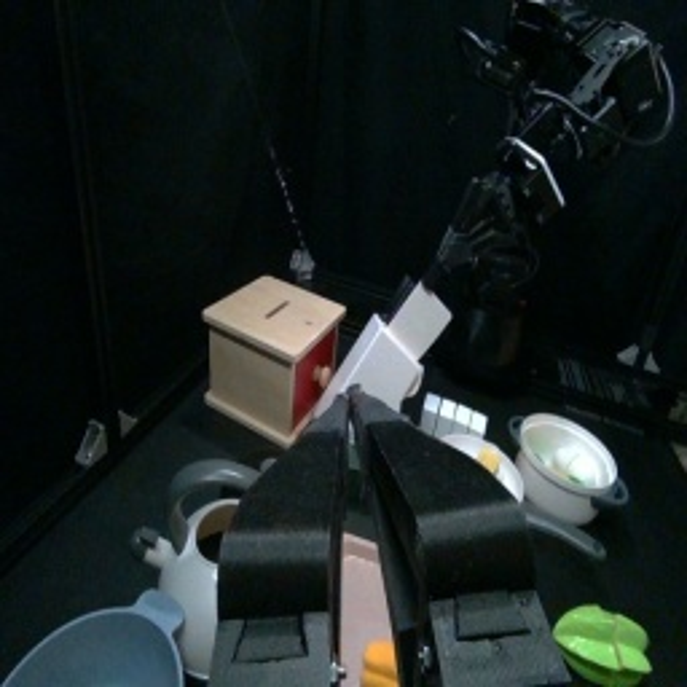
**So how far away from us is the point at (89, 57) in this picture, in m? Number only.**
0.408

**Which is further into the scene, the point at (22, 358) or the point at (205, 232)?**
point at (205, 232)

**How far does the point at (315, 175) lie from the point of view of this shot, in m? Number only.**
0.989

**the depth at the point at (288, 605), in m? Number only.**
0.069

